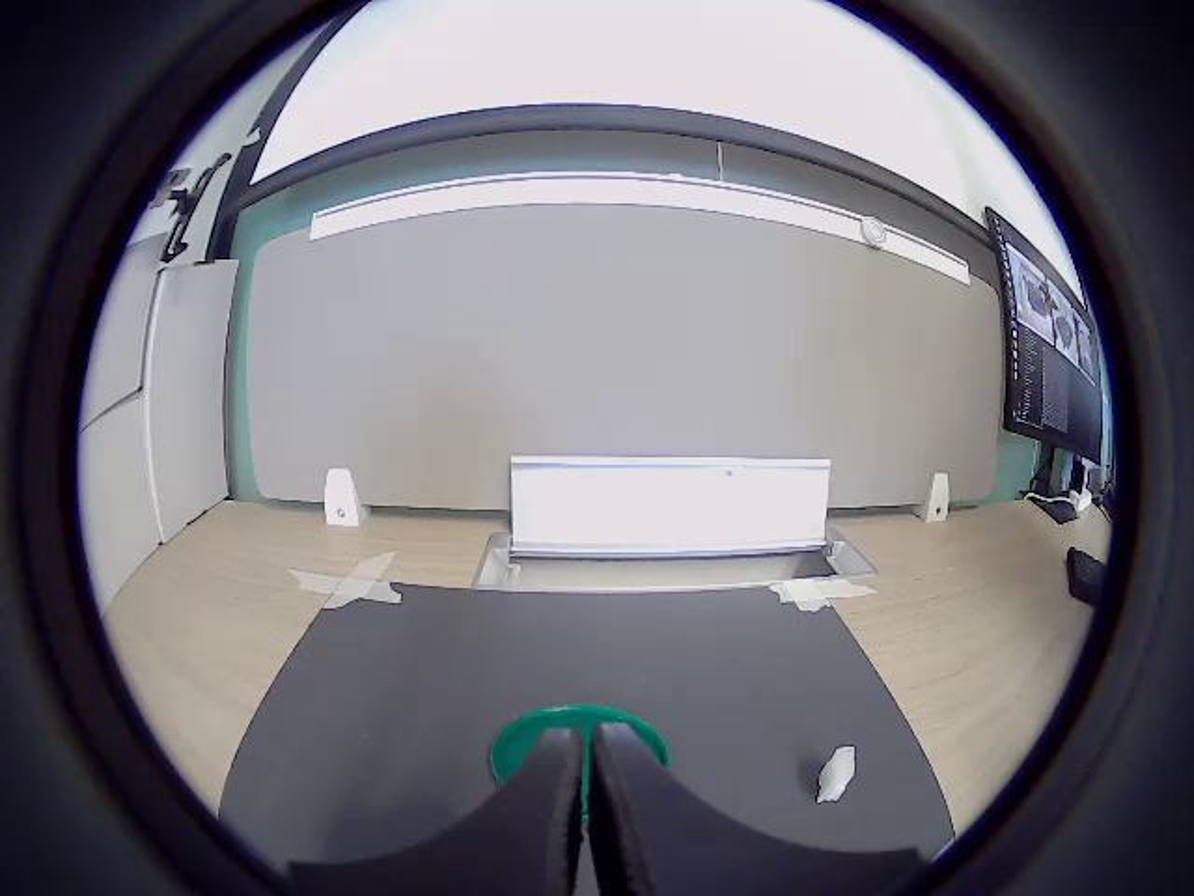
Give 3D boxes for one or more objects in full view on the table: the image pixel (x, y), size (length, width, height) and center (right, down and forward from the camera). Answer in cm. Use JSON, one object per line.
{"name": "small white object", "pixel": [840, 768], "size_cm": [2.3, 1.9, 2.2], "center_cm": [11.7, 16.0, 17.1]}

